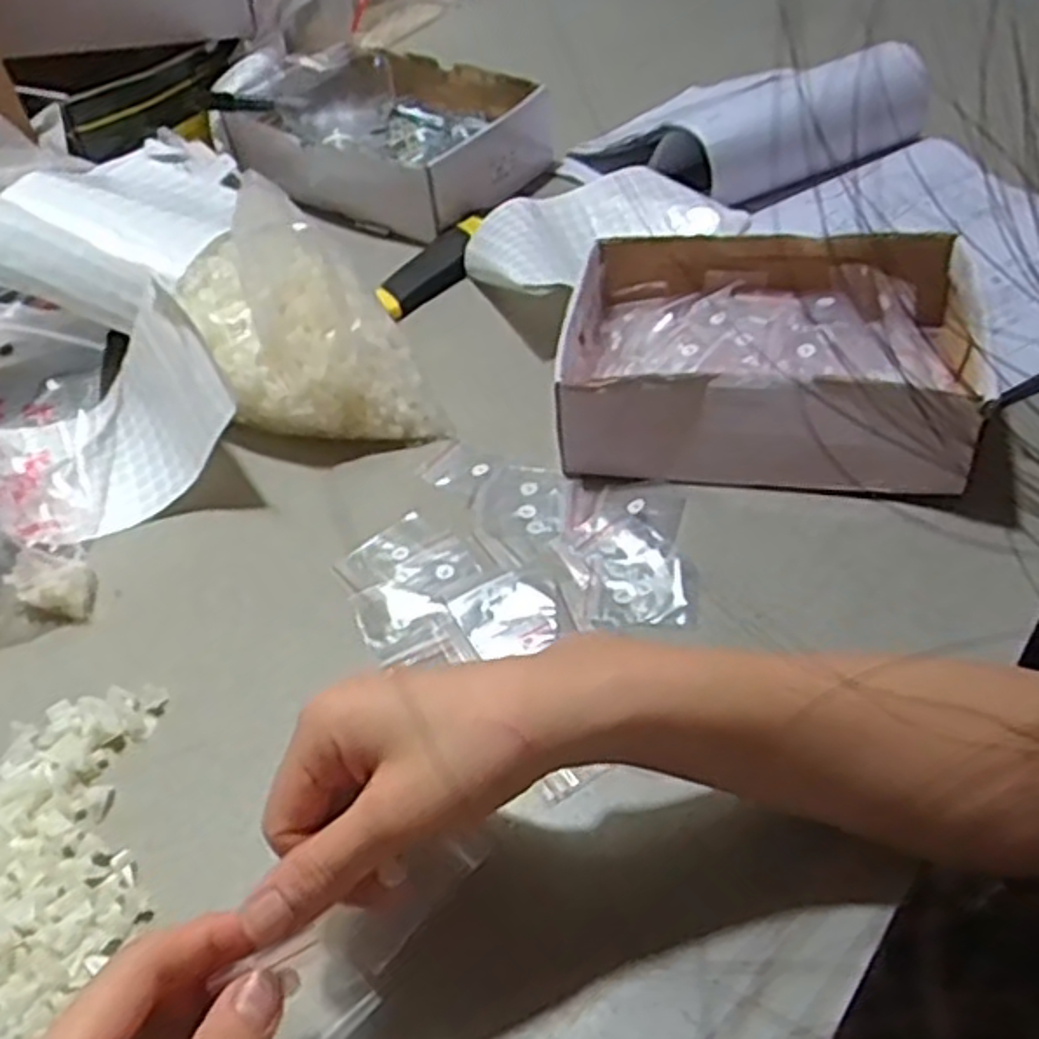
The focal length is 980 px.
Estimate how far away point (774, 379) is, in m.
0.555
